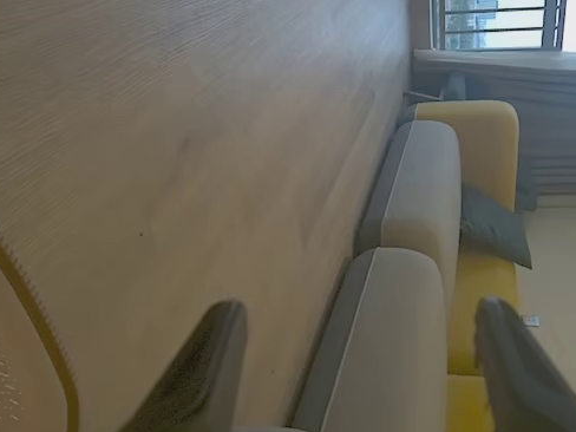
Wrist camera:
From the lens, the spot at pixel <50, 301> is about 2.3ft away.
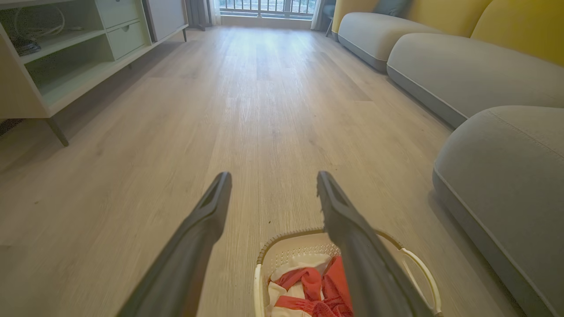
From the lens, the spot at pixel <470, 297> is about 1.6ft away.
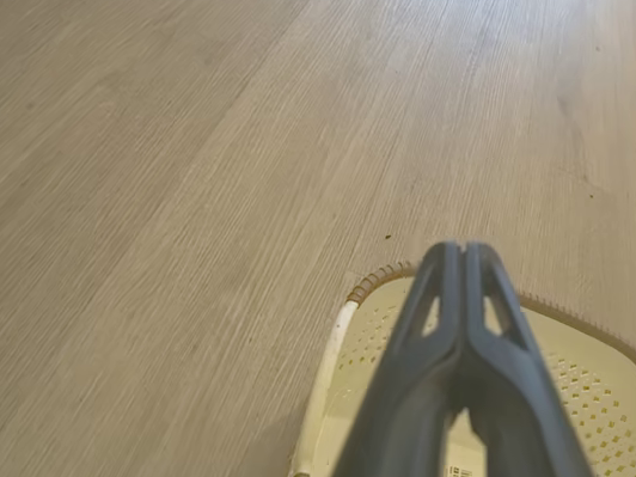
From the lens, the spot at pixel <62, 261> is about 1.9ft away.
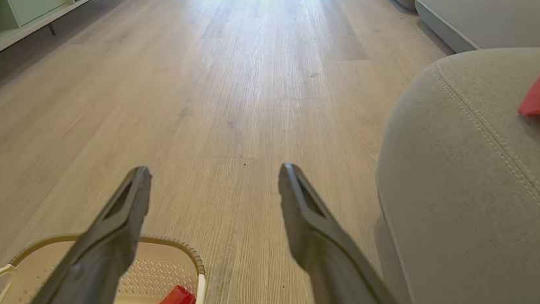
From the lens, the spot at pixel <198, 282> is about 1.4ft away.
